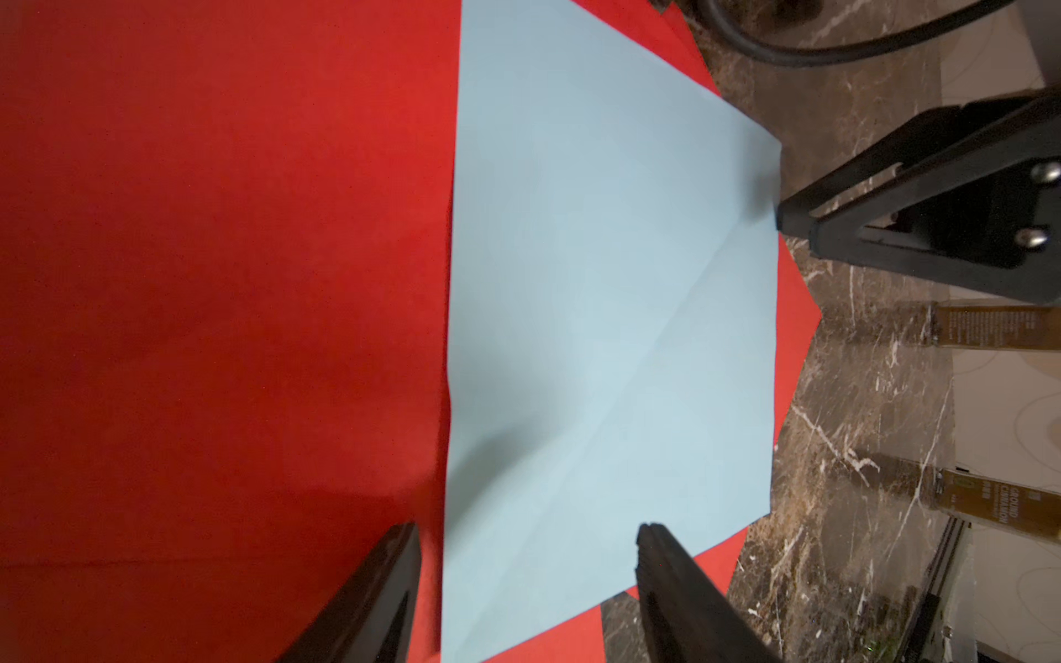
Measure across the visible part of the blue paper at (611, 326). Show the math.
Real size ≈ 19.1 cm
Edges: (605, 598), (619, 34)
Size in pixels = √((619 − 605)² + (598 − 34)²) = 564 px
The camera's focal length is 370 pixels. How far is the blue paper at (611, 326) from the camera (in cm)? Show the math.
Depth = focal length × real size ÷ size in pixels = 370 × 19.1 ÷ 564 = 12.5 cm
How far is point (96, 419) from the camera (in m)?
0.066
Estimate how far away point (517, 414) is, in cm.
11.3
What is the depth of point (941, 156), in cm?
14.0
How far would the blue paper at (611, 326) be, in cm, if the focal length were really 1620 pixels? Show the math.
Depth = focal length × real size ÷ size in pixels = 1620 × 19.1 ÷ 564 = 54.9 cm
